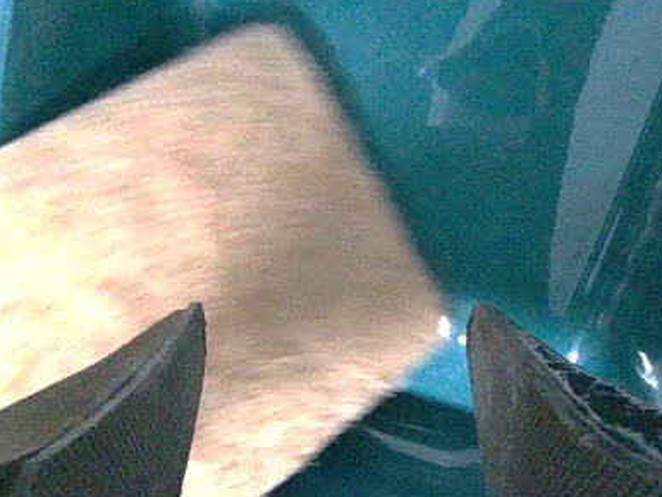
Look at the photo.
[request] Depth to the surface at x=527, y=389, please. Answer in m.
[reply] The camera is 0.099 metres from the surface at x=527, y=389.
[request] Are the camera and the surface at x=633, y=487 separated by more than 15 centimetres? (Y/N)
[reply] N
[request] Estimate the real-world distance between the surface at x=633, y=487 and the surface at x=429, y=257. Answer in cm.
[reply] Looks like 13.2 centimetres.
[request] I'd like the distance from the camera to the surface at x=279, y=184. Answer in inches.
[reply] Depth: 6.3 inches.
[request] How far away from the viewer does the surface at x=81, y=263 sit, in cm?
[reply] Estimated at 14.4 centimetres.
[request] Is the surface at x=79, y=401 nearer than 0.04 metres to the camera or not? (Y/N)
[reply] N
